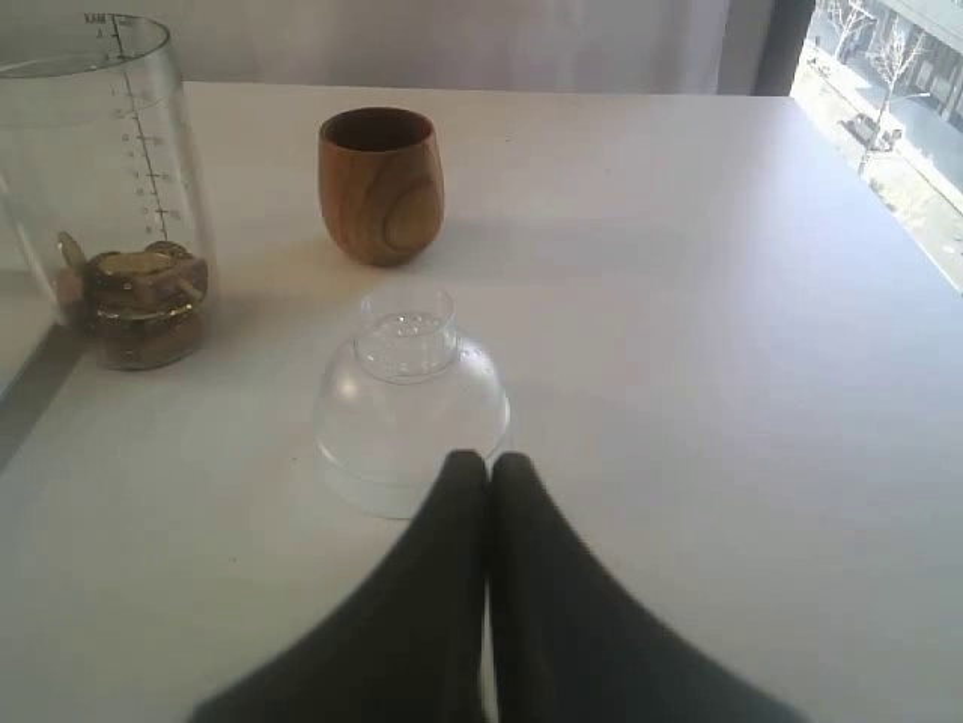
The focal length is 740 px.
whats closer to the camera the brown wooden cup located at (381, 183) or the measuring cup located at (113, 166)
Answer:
the measuring cup
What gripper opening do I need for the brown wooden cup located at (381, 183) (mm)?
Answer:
72 millimeters
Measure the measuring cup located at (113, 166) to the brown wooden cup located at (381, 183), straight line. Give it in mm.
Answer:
138 millimeters
